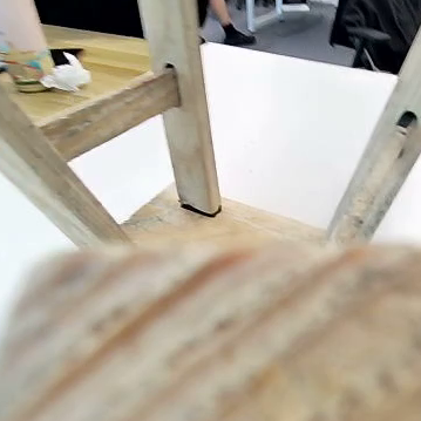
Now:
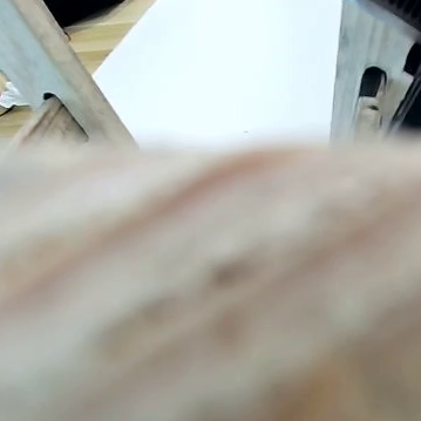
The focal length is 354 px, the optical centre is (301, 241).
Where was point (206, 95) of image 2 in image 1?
[230, 122]
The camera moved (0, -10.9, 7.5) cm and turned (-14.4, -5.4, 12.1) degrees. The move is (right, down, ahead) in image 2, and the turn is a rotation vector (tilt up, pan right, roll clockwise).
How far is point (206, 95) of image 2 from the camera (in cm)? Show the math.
In image 1: (230, 122)
Lens distortion: small
With the camera's turn undone = (230, 122) rotated by (14.4, 5.4, -12.1) degrees = (222, 32)
Disparity in y = 32 - 95 = -63 px
Pixels from centre = 32 - 241 = -209 px
Depth = (focal length * move down - pixels from centre * move ahead) / disparity = (354 * (-10.9) - (-209) * 7.5) / (-63) = (-3858.6 - (-1567.5)) / (-63) = -2291.1 / (-63) = 36.4 cm
